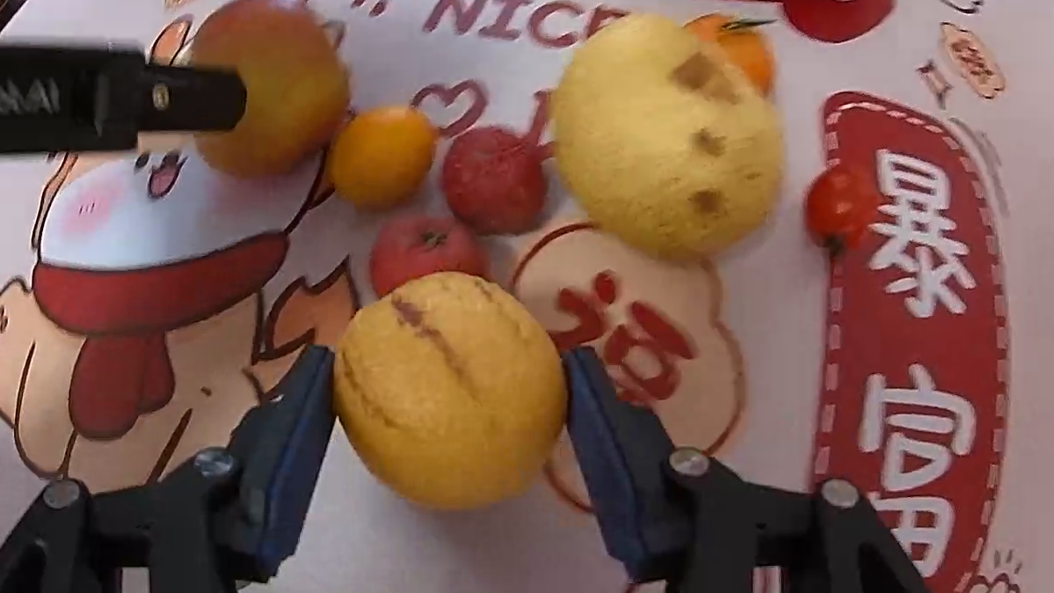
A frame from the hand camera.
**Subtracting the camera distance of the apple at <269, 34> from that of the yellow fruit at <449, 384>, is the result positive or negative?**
negative

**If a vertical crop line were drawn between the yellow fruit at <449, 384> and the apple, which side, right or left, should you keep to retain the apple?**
left

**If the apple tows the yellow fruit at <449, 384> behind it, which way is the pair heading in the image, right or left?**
left

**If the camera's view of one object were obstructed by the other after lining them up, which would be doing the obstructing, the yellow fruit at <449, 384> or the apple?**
the yellow fruit

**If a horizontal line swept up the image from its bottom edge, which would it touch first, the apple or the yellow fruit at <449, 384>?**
the yellow fruit

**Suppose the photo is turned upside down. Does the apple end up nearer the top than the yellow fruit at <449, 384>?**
no

